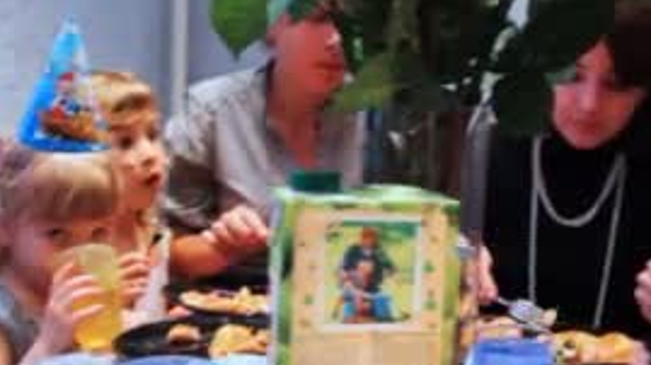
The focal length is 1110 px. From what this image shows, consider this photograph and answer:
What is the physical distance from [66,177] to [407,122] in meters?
0.85

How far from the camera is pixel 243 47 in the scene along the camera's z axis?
1064 mm

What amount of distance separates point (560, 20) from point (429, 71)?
0.42 feet

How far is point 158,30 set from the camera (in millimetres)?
3282

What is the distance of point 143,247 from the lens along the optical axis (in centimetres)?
196

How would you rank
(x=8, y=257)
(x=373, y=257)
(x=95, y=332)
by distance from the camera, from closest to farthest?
1. (x=373, y=257)
2. (x=95, y=332)
3. (x=8, y=257)

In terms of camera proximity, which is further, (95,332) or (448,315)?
(95,332)

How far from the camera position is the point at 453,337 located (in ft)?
2.89

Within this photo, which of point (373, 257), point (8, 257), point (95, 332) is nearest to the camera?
point (373, 257)

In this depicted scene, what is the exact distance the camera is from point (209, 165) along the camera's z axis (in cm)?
233

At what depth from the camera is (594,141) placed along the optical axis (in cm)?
207

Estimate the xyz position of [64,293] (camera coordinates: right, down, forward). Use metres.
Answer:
(-0.31, 0.13, 1.37)

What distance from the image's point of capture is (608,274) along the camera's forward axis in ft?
6.64

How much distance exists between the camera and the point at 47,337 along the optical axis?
1403 millimetres

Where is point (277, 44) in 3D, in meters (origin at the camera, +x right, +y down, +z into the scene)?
(-0.10, -0.28, 2.33)

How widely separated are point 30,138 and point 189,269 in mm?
456

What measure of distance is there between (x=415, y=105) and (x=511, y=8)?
139mm

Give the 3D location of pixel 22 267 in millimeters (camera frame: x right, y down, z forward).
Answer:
(-458, 130, 1738)

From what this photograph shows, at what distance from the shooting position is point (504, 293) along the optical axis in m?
2.04

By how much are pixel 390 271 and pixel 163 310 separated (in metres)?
0.90

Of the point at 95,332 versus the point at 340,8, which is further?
the point at 95,332

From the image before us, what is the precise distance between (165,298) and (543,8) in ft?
3.03
